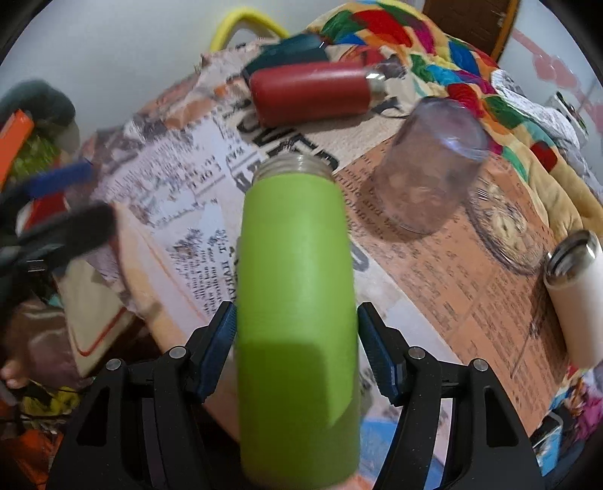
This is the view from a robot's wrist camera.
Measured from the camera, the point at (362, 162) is 0.183 m away.
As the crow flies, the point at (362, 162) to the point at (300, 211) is 0.105 m.
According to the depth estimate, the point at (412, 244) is 0.156 m from the camera.
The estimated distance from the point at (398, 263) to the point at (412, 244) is 0.019 m.
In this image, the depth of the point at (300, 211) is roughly 0.113 m.
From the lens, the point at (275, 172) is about 0.121 m away.
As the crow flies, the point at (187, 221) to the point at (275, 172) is 0.098 m.
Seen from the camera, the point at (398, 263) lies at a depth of 0.152 m.
